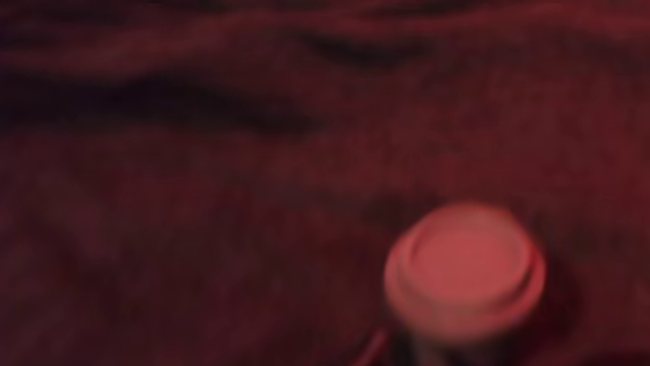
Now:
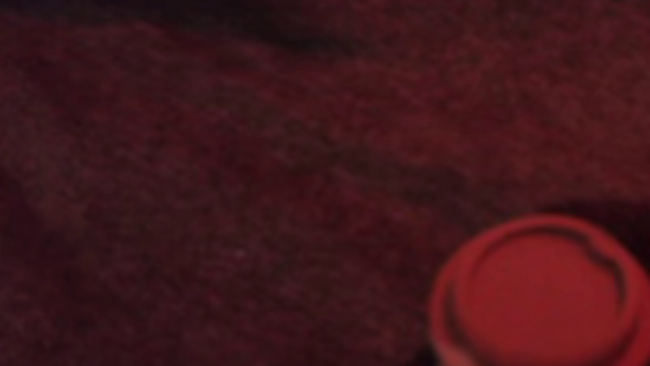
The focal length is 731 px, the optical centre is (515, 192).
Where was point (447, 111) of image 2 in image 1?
[389, 157]
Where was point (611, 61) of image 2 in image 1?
[510, 111]
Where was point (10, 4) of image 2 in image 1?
[57, 120]
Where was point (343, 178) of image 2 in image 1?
[312, 208]
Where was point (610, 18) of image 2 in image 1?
[506, 83]
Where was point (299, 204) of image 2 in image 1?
[280, 227]
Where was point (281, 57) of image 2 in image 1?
[263, 136]
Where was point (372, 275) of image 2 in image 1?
[336, 267]
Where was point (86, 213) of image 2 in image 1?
[122, 247]
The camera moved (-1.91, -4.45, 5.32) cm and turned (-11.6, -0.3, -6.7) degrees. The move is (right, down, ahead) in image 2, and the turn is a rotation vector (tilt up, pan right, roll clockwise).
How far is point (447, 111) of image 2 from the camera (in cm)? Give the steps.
Match in image 1: (389, 157)
Lens distortion: small
Without the rotation = (389, 157) rotated by (11.6, 0.3, 6.7) degrees = (403, -9)
Disparity in y = -9 - 111 = -120 px
Pixels from centre = -9 - 192 = -201 px
Depth = (focal length * move down - pixels from centre * move ahead) / disparity = (731 * (-4.45) - (-201) * 5.32) / (-120) = (-3252.95 - (-1069.32)) / (-120) = -2183.63 / (-120) = 18.2 cm
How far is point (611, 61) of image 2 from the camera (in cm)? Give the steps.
Match in image 1: (510, 111)
Lens distortion: small
Without the rotation = (510, 111) rotated by (11.6, 0.3, 6.7) degrees = (533, -44)
Disparity in y = -44 - 61 = -105 px
Pixels from centre = -44 - 192 = -236 px
Depth = (focal length * move down - pixels from centre * move ahead) / disparity = (731 * (-4.45) - (-236) * 5.32) / (-105) = (-3252.95 - (-1255.52)) / (-105) = -1997.43 / (-105) = 19.0 cm
